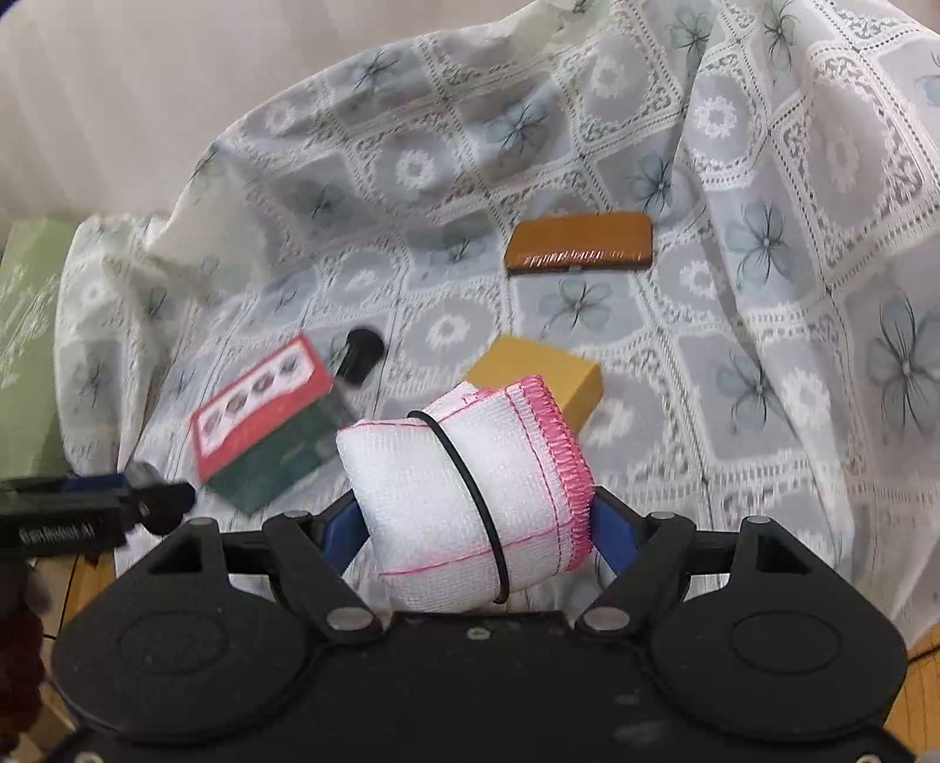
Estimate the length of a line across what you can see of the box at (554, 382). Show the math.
True span ≈ 9.0 cm
Edges: (486, 350), (597, 403)
Span in the image = sqrt((597 - 486)^2 + (403 - 350)^2) = 123 px
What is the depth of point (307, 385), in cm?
31.9
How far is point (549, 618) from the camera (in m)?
0.06
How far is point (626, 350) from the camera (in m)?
0.33
